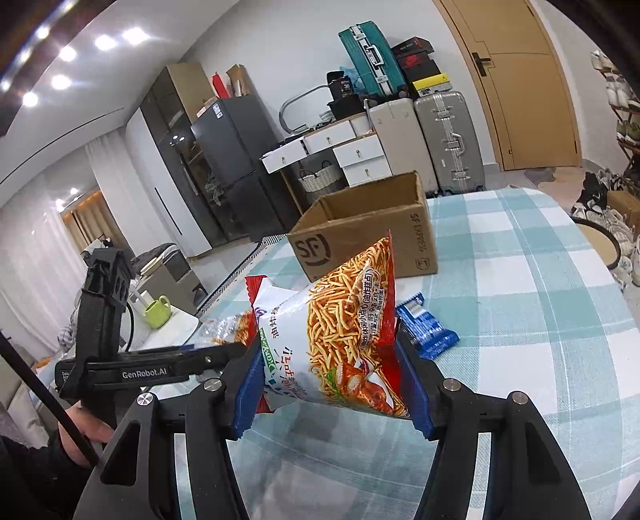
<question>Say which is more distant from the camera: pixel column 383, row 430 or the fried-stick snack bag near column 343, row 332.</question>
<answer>pixel column 383, row 430</answer>
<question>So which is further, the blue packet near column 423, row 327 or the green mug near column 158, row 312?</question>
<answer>green mug</answer>
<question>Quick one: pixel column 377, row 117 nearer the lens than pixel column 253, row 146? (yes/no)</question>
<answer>Yes</answer>
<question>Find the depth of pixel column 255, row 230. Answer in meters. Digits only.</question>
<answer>2.626</answer>
